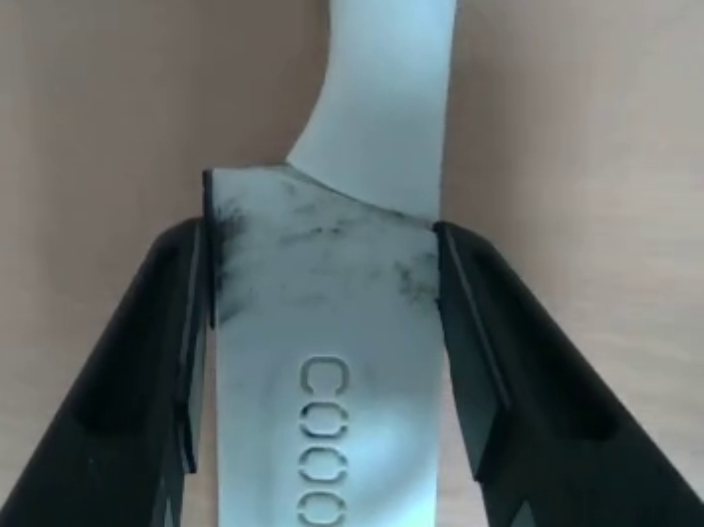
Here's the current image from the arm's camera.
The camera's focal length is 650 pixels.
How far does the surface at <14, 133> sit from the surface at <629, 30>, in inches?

6.2 in

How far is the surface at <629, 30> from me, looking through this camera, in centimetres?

17.1 cm

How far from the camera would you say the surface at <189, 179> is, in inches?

6.2 in

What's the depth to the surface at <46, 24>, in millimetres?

151 mm

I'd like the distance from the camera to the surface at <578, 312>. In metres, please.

0.177 m

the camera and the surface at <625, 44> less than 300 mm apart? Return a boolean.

true

